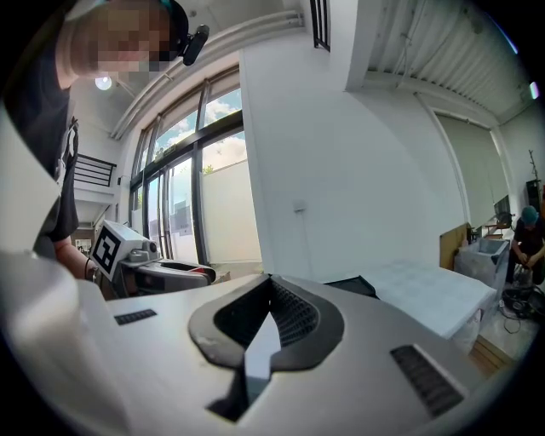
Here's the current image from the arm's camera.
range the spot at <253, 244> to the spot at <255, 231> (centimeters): 16
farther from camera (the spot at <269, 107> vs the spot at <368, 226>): spot at <269, 107>
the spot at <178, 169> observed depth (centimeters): 184
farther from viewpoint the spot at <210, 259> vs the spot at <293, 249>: spot at <210, 259>
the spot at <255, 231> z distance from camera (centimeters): 144
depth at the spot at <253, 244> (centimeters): 144
